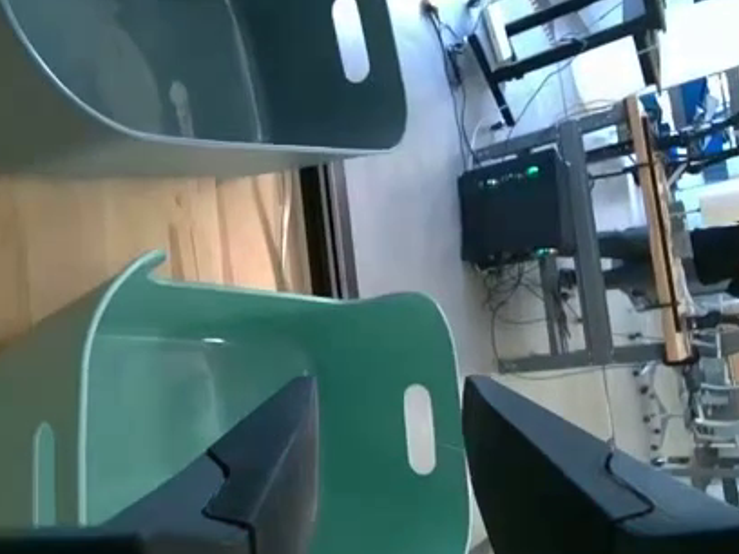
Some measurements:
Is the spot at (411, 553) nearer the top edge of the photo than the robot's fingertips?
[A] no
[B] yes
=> A
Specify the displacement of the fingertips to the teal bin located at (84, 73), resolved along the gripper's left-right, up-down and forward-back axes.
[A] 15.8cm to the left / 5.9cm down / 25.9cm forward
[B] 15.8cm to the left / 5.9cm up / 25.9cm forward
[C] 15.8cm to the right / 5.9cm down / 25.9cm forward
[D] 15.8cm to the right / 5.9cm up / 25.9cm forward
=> B
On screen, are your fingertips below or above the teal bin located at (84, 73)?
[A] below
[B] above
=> A
